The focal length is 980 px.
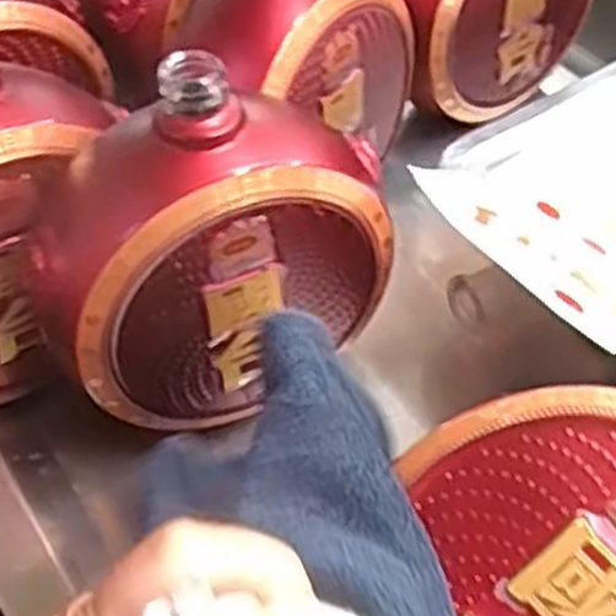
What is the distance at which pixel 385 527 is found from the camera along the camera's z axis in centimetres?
25.5

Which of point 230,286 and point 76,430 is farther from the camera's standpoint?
point 76,430

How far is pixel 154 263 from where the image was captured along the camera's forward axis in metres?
0.340

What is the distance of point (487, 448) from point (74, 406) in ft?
0.787

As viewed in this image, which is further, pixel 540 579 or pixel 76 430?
pixel 76 430

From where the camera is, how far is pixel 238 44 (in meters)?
0.415

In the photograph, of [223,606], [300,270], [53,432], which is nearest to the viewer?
[223,606]

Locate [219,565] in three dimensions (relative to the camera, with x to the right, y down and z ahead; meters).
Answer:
(-0.020, 0.058, 0.221)

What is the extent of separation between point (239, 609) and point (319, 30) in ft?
0.894

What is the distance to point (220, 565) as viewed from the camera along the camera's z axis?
0.725ft

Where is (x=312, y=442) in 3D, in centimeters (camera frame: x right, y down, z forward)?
(0.1, 3.9, 28.2)

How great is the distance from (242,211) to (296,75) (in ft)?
0.317

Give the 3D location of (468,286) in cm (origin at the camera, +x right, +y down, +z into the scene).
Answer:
(7.2, -1.0, 43.8)

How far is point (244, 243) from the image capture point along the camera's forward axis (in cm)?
35.3

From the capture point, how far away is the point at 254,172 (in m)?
0.342

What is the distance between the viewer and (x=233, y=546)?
227mm

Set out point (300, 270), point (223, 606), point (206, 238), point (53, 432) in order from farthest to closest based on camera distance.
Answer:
point (53, 432) → point (300, 270) → point (206, 238) → point (223, 606)

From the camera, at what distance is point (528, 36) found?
0.541 m

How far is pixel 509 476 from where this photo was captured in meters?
0.262

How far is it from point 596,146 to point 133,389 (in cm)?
24.6

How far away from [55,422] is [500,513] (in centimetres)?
25.0

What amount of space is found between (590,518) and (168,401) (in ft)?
0.642

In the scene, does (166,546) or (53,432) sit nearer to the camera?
(166,546)
